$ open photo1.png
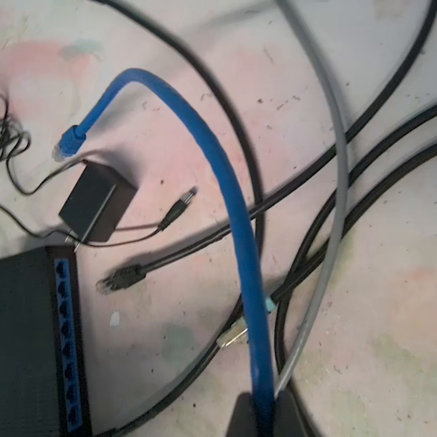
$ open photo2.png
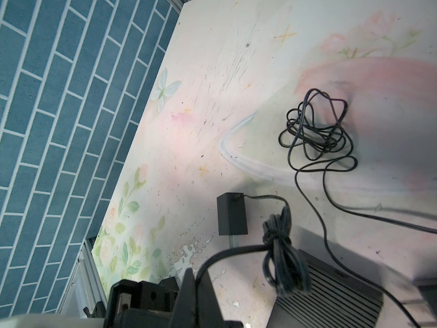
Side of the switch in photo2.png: right.
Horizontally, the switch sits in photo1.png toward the left.
